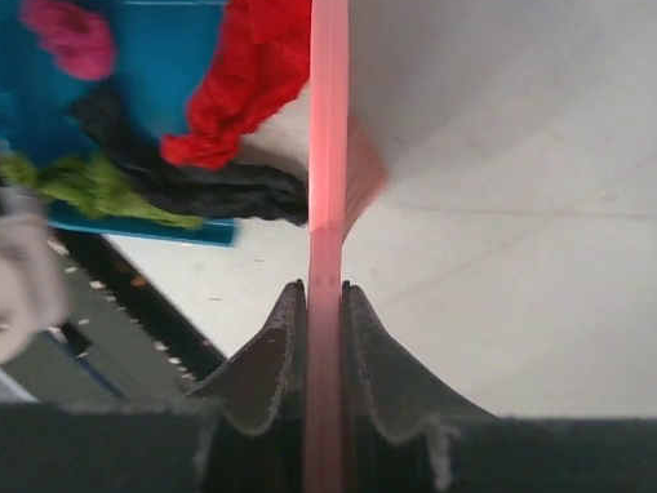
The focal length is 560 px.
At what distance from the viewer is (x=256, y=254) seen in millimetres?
303

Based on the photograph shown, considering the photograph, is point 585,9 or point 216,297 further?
point 216,297

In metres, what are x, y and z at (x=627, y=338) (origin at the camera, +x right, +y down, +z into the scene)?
(0.156, 0.048, 0.289)

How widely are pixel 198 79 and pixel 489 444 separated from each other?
0.824 feet

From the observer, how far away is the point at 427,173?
10.30 inches

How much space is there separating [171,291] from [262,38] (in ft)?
0.542

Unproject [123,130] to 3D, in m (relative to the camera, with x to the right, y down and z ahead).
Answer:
(-0.101, -0.057, 0.271)

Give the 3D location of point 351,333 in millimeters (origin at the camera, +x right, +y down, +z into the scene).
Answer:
(4, 16, 105)

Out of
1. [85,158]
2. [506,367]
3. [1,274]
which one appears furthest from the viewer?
[506,367]

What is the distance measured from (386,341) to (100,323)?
291mm

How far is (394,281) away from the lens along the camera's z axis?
0.973 feet

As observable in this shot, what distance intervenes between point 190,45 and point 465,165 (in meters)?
0.137

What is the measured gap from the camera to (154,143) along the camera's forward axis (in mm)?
275

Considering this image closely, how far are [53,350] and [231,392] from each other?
0.334 meters

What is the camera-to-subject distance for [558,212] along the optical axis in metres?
0.260

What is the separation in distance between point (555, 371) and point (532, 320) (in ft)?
0.124

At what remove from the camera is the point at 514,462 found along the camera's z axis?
0.104ft

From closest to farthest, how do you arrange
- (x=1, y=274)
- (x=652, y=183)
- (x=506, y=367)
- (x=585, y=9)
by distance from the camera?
1. (x=1, y=274)
2. (x=585, y=9)
3. (x=652, y=183)
4. (x=506, y=367)

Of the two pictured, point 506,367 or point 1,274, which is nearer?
point 1,274

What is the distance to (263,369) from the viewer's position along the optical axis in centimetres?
8.7

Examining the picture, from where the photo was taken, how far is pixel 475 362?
0.315 m

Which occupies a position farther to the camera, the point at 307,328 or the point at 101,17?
the point at 101,17

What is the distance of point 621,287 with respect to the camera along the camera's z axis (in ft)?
0.900
